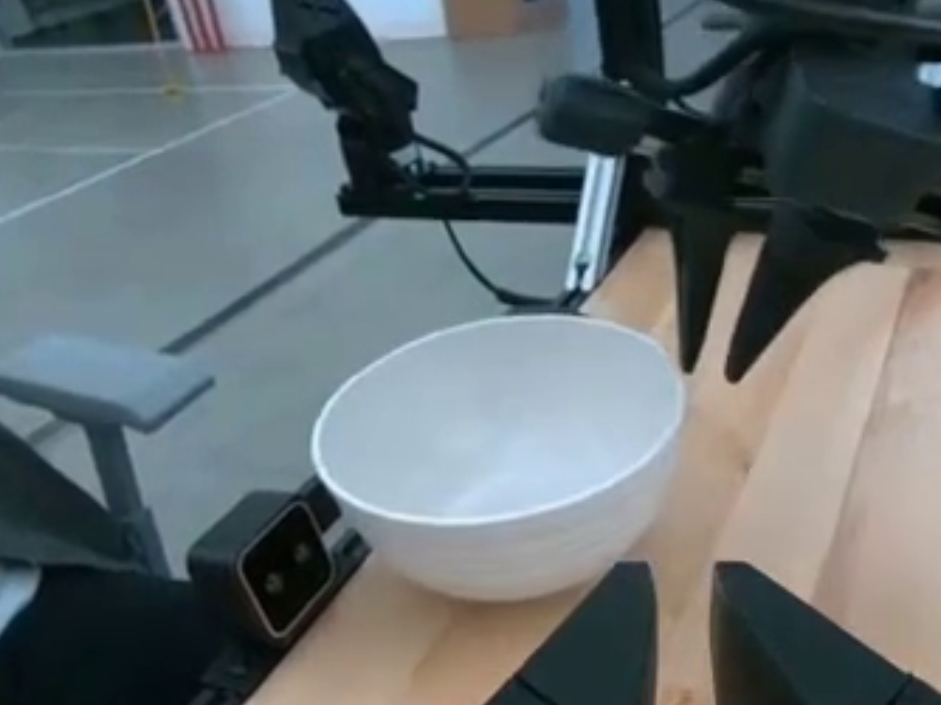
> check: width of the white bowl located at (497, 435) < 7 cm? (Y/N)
N
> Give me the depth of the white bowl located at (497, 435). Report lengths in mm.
414 mm
